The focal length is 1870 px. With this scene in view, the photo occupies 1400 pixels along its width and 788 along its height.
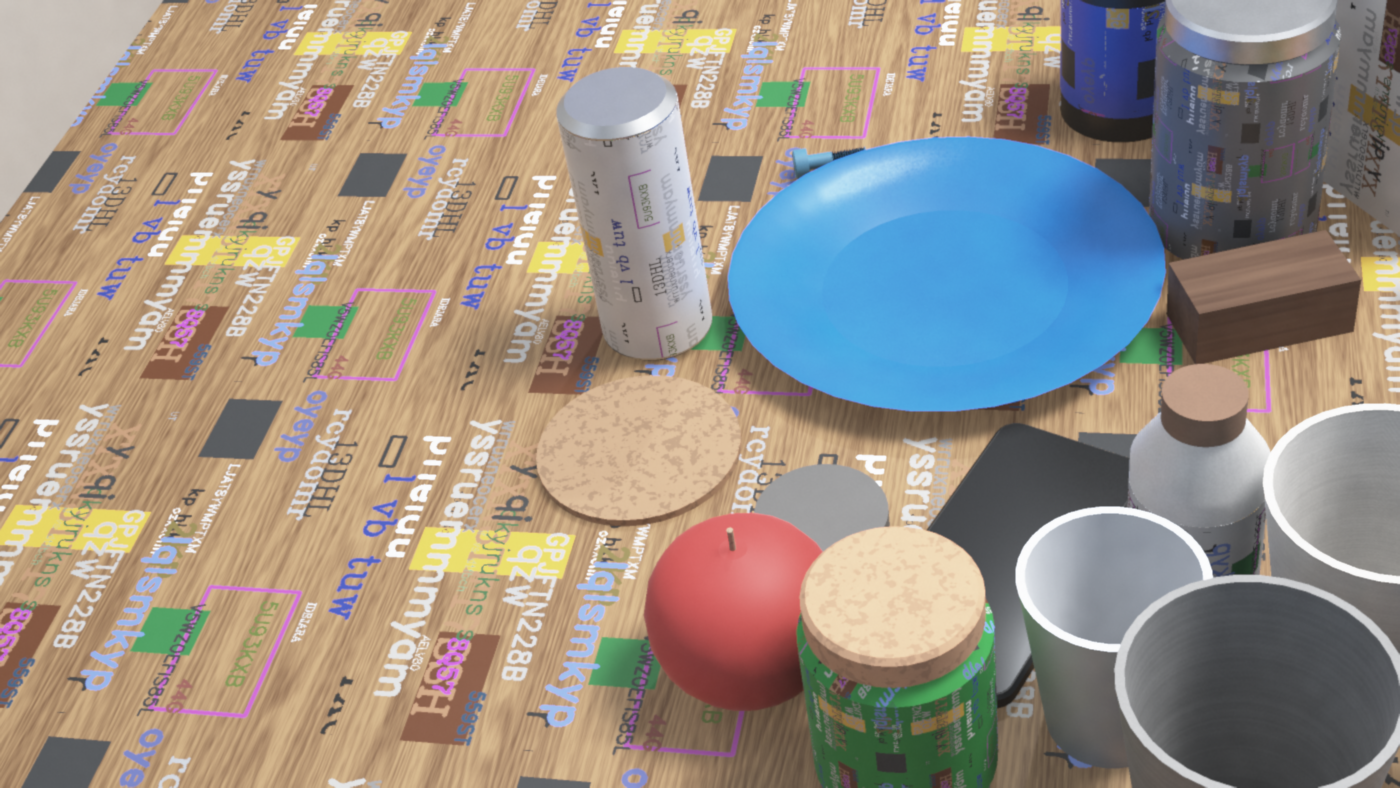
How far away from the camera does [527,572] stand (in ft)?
2.603

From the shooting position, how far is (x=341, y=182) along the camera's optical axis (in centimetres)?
102.6

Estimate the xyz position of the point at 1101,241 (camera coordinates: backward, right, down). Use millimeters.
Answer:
(-889, 191, -72)

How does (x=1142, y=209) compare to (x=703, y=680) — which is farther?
(x=1142, y=209)

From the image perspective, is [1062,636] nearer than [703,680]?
Yes

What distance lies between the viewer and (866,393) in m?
0.825

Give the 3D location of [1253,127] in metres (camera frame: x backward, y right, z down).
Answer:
(-0.815, 0.241, -0.116)

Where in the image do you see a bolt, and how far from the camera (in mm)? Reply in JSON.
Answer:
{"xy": [816, 160], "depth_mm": 968}

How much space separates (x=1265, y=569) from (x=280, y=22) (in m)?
0.709

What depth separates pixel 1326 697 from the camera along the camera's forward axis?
614 millimetres

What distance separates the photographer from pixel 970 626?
2.029 feet

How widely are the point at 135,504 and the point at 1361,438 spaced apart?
0.530 m

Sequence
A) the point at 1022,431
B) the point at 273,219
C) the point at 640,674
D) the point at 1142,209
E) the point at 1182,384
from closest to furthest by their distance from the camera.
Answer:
the point at 1182,384
the point at 640,674
the point at 1022,431
the point at 1142,209
the point at 273,219

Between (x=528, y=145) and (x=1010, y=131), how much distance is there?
0.858ft

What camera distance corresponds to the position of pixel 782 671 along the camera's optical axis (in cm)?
68.6

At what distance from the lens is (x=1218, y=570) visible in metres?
0.695

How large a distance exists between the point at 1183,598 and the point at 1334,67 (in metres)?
0.322

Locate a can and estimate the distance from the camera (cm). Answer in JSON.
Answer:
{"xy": [636, 211], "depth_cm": 82.0}

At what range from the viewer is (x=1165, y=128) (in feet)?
2.777
